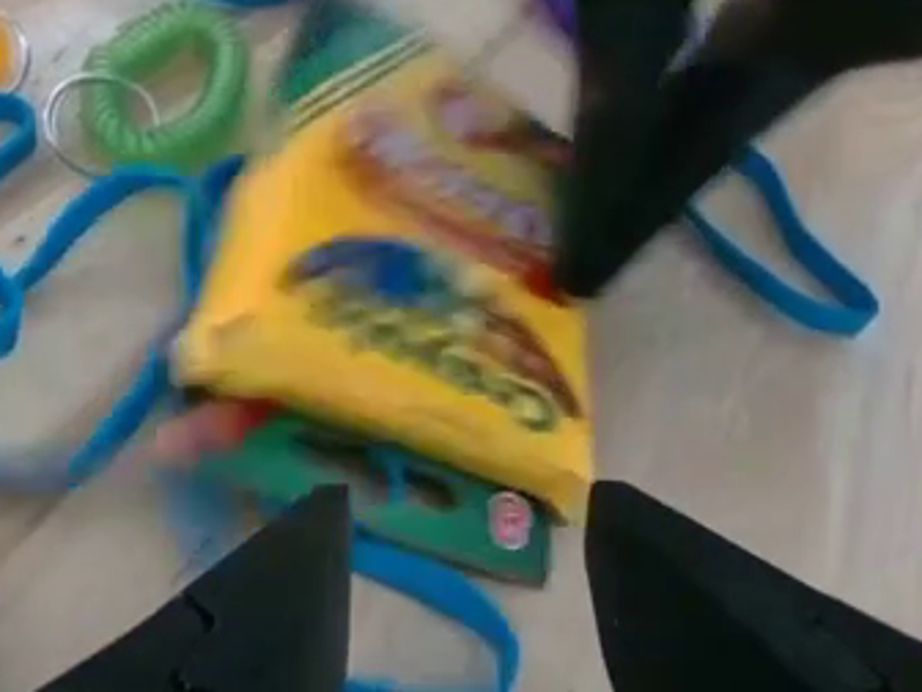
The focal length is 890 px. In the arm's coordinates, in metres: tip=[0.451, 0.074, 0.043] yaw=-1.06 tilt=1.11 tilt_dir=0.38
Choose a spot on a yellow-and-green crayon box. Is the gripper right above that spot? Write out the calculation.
Yellow-and-green crayon box: at (385, 319)
Going straight down, the gripper lands at: (384, 652)
Offset right in the image ≈ -0.005 m
Offset up in the image ≈ 0.055 m
Image right, in the arm's axes = (cos(yaw), sin(yaw)) = (cos(-1.06), sin(-1.06)) = (0.489, -0.872)
Image up, in the arm's axes = (-sin(yaw), cos(yaw)) = (0.872, 0.489)
Move = offset right × image right + offset up × image up = -0.005 × (0.489, -0.872) + 0.055 × (0.872, 0.489) = (0.046, 0.031) m
Target = tip + move = (0.451, 0.074) + (0.046, 0.031) = (0.497, 0.105) m
Length of the move = √(0.046² + 0.031²) = 0.055 m
Lined up (within 0.02 m)? 0.055 ≥ 0.02, so no
